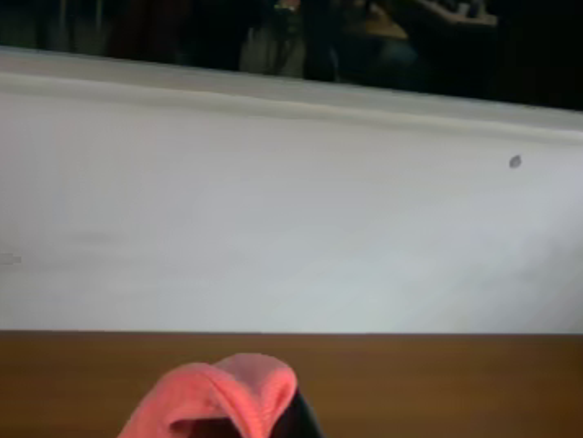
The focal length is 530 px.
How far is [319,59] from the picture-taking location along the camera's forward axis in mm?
690

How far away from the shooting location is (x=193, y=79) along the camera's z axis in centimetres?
59.3

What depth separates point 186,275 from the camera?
72.9cm

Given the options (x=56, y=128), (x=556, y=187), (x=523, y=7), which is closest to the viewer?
(x=56, y=128)

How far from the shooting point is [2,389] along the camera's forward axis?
25.55 inches

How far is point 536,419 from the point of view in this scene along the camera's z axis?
31.77 inches

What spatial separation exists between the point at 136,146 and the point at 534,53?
0.55 meters

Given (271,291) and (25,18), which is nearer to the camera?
(25,18)

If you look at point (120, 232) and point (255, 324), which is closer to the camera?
point (120, 232)

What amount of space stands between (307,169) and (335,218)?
0.298 feet

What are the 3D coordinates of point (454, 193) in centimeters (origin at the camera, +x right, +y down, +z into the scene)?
(22.3, -3.5, 73.8)

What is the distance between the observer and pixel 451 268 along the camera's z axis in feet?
2.70

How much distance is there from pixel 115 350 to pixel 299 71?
1.513ft

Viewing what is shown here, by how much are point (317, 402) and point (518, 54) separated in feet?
1.81

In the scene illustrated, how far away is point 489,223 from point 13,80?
0.65m

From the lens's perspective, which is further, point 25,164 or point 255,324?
point 255,324

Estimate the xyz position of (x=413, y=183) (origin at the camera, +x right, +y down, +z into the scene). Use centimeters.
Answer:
(16.2, -4.7, 71.4)

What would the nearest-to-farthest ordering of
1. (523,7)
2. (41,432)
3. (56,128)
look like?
1. (56,128)
2. (41,432)
3. (523,7)

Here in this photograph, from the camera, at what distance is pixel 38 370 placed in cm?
68.4

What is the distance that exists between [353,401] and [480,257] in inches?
11.38

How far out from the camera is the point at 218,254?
2.357 ft

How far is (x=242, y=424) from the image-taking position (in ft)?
0.24

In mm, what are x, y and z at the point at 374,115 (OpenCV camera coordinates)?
(100, -126, 644)
